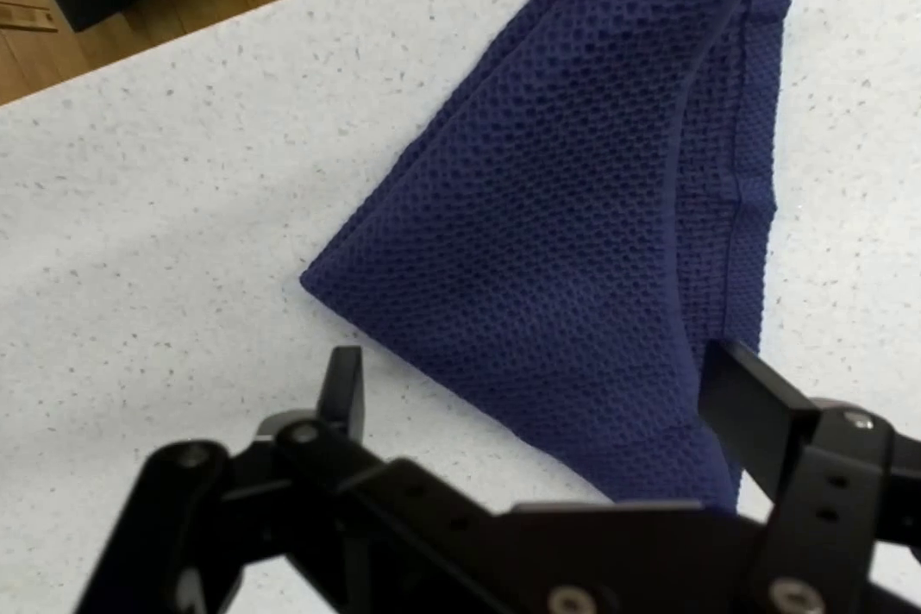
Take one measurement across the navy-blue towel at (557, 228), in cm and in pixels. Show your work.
Real size: about 17.7 cm
Edge pixels: (363, 204), (764, 254)
Size in the image = sqrt((764 - 363)^2 + (254 - 204)^2) = 404 px
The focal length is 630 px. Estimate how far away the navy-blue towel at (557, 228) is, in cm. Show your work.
Distance from the camera = focal length * real size / size in the image = 630 * 17.7 / 404 = 27.6 cm
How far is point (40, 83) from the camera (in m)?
1.090
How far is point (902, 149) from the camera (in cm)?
26.4
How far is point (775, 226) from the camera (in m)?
0.277
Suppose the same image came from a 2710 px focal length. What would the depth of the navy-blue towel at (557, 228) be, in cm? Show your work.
Distance from the camera = focal length * real size / size in the image = 2710 * 17.7 / 404 = 118.7 cm
